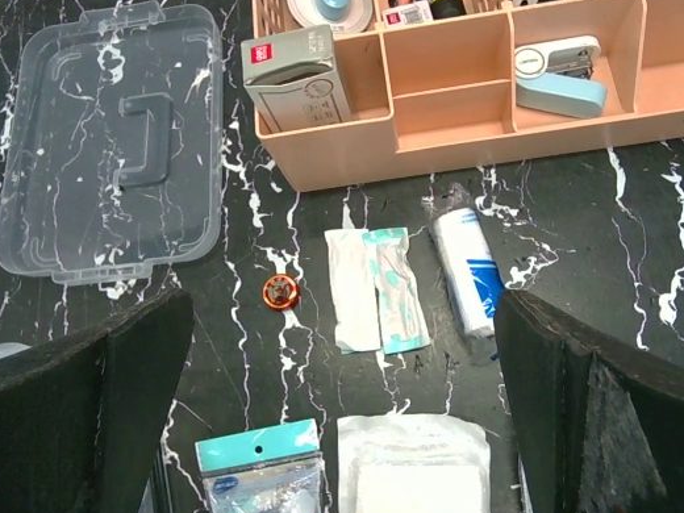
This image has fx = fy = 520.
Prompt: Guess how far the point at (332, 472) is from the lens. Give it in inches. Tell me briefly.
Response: In this image, the depth of the point at (332, 472) is roughly 13.4 in.

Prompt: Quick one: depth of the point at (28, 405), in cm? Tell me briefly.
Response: Measured from the camera, the point at (28, 405) is 7.8 cm away.

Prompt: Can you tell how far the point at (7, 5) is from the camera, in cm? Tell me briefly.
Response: The point at (7, 5) is at a depth of 49.6 cm.

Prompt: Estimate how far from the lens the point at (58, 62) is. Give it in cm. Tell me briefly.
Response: In this image, the depth of the point at (58, 62) is roughly 46.6 cm.

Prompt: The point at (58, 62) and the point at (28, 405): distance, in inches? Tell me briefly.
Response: From the point at (58, 62) to the point at (28, 405) it is 19.0 in.

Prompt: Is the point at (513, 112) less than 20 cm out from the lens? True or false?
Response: False

